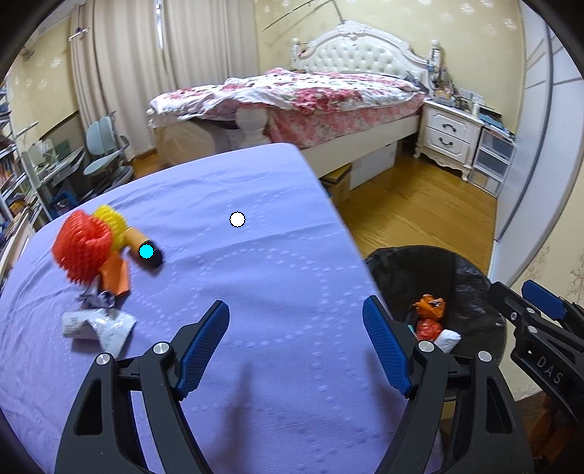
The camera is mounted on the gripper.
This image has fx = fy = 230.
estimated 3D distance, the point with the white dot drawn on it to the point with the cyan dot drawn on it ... 10.1 cm
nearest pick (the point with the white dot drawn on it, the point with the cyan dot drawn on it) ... the point with the cyan dot drawn on it
